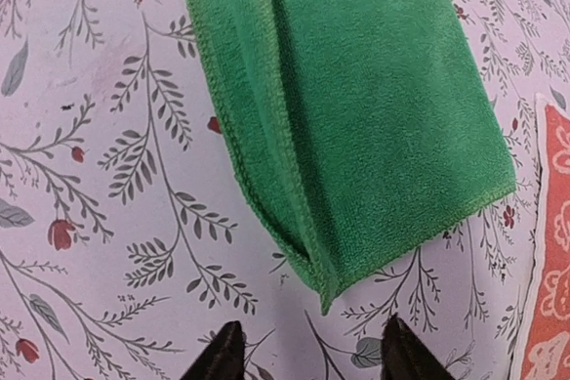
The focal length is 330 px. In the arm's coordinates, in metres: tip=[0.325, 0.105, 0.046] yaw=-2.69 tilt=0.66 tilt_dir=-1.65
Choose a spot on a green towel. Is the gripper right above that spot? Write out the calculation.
Green towel: pixel (359, 125)
Spot straight below the gripper: (279, 301)
Offset right in the image ~ 0.034 m
Offset up in the image ~ 0.075 m
Image right, in the arm's axes = (cos(yaw), sin(yaw)) = (cos(-2.69), sin(-2.69)) = (-0.900, -0.436)
Image up, in the arm's axes = (-sin(yaw), cos(yaw)) = (0.436, -0.900)
Move = offset right * image right + offset up * image up = 0.034 * (-0.900, -0.436) + 0.075 * (0.436, -0.900) = (0.002, -0.082) m
New position = tip + move = (0.325, 0.105) + (0.002, -0.082) = (0.327, 0.023) m
Length of the move = sqrt(0.002**2 + (-0.082)**2) = 0.082 m
Lined up (within 0.02 m)? 0.082 >= 0.02, so no
